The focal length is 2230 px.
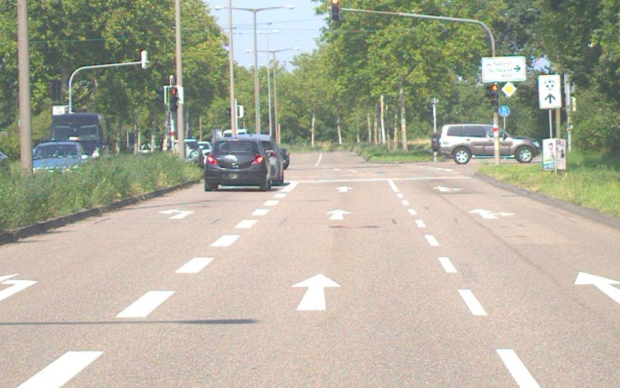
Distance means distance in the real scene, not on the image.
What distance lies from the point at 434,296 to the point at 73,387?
25.4 ft

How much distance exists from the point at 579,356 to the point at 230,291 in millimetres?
6791

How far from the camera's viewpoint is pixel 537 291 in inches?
849

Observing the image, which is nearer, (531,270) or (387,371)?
(387,371)

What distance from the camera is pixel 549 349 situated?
15.9 meters

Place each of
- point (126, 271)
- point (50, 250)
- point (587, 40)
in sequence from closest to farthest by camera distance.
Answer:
1. point (126, 271)
2. point (50, 250)
3. point (587, 40)

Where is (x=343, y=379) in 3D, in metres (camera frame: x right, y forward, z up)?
(0.21, 14.02, -1.15)

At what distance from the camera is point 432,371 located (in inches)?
568

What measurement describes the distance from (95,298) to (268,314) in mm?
2315

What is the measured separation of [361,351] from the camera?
15.8 metres

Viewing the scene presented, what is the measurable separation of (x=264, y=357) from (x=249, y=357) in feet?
0.34

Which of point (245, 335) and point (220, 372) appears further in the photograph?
point (245, 335)

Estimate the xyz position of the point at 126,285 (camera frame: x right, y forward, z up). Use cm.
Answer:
(-185, 2249, -91)

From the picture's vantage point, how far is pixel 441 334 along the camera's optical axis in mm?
17131

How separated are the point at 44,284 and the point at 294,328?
17.9ft

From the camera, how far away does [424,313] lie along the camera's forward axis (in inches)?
754

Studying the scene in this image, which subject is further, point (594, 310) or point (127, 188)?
point (127, 188)

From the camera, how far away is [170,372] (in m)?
14.4

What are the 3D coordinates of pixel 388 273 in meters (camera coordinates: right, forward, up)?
(0.86, 24.54, -0.87)

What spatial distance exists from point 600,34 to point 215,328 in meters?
45.5

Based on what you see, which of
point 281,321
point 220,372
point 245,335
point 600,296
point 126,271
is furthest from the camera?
point 126,271

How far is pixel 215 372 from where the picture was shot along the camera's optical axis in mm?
14461

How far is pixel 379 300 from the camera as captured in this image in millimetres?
20441
